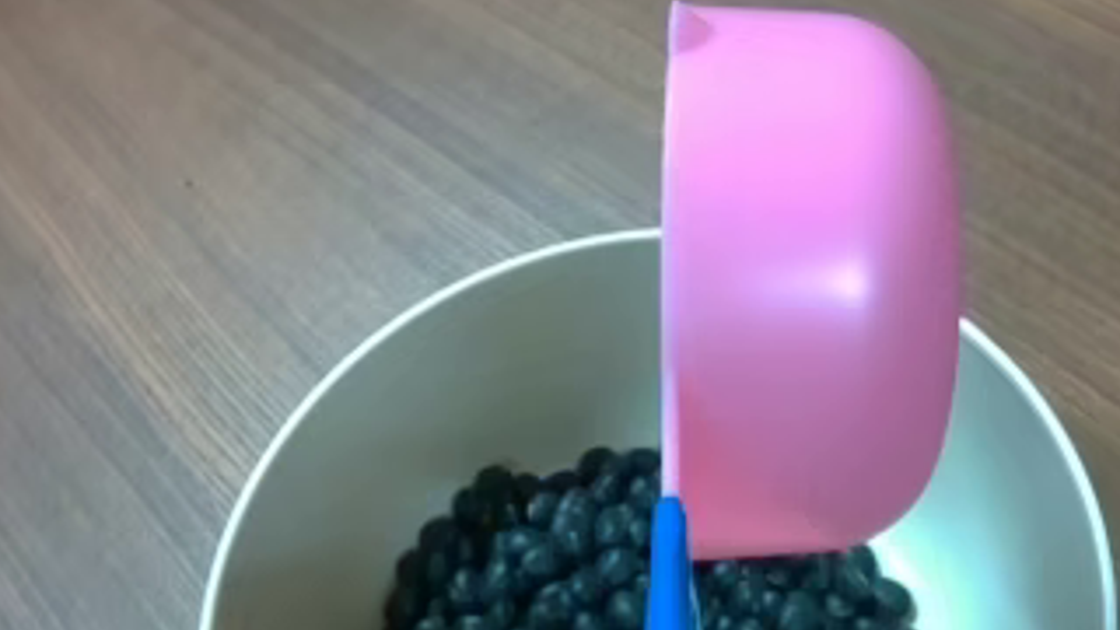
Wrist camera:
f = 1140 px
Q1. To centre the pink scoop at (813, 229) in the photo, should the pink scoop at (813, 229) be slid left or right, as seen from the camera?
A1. Left

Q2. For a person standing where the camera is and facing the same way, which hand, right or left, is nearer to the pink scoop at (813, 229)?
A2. Right

